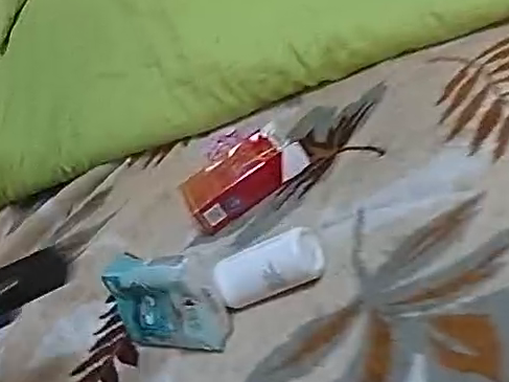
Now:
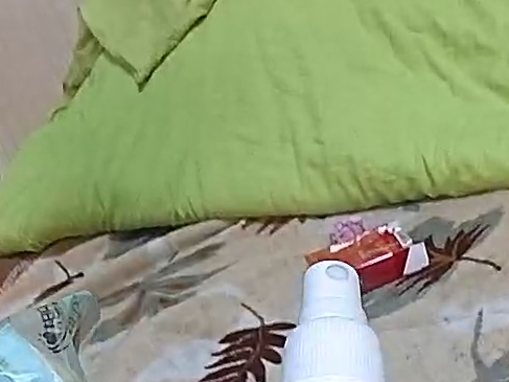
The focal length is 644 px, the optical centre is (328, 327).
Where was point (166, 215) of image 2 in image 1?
[53, 173]
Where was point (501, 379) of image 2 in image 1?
[386, 288]
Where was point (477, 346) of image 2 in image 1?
[358, 252]
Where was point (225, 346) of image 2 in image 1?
[110, 306]
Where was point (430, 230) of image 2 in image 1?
[311, 124]
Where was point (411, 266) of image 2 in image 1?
[289, 170]
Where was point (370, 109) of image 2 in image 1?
[229, 8]
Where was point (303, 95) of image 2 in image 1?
[158, 13]
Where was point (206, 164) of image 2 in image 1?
[78, 111]
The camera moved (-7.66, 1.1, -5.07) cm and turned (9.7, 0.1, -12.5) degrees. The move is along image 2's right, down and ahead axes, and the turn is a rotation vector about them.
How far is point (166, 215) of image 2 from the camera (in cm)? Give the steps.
In image 1: (53, 173)
Lens distortion: too large to triangulate
Estimated depth ≈ 68.0 cm
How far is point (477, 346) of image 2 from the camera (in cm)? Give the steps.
In image 1: (358, 252)
Lens distortion: small
Corrected for the turn = (358, 252) rotated by (-9.7, -0.1, 12.5) degrees = (360, 369)
Parallax in x = 360 − 477 = -117 px
Pixels from centre = 360 − 328 = 32 px
Depth = (focal length × move right − pixels from centre × move ahead) ÷ parallax = (644 × (-7.66) − 32 × (-5.07)) ÷ (-117) = (-4933.04 − (-162.24)) ÷ (-117) = -4770.8 ÷ (-117) = 40.8 cm
